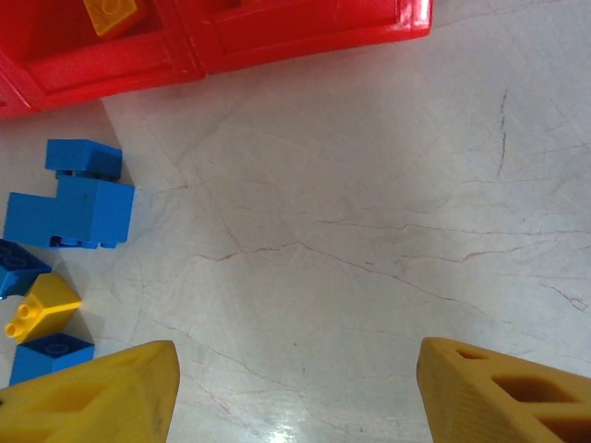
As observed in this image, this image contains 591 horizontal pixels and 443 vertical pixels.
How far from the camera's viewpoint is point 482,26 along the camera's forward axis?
0.193 metres

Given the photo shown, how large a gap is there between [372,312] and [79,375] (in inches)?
6.18

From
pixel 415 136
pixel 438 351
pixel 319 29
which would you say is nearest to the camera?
pixel 438 351

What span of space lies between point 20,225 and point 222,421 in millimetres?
178

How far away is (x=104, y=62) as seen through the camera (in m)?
0.206

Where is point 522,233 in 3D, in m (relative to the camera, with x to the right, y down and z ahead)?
(0.118, 0.006, 0.183)

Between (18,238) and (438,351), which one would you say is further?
(18,238)

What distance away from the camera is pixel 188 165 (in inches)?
9.27

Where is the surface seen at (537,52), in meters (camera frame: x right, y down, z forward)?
(0.127, -0.088, 0.185)

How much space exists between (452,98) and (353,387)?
16.8 centimetres

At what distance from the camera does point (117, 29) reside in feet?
0.744

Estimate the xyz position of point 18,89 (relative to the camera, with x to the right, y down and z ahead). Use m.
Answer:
(-0.169, -0.082, 0.222)

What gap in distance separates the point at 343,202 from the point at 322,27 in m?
0.091

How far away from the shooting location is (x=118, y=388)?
6.7 cm

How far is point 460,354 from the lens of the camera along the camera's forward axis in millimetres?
79

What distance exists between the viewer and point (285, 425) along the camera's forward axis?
211 mm

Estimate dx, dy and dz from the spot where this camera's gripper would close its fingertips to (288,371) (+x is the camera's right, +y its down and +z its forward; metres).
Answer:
(-0.003, 0.052, 0.119)

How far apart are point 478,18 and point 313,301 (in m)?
0.179

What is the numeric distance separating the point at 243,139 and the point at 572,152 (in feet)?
0.583

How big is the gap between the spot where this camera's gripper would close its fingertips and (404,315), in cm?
12.1

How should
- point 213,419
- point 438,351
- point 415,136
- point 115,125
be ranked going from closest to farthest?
point 438,351
point 415,136
point 213,419
point 115,125

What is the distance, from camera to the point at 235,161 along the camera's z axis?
0.745ft

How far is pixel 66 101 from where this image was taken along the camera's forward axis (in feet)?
0.749

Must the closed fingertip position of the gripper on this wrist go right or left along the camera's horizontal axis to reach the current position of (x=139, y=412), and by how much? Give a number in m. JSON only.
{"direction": "left", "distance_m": 0.032}

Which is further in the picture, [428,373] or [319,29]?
[319,29]

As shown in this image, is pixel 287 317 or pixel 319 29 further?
pixel 287 317

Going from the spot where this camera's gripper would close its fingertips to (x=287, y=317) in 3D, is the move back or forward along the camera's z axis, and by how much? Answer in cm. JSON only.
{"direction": "forward", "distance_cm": 12.1}
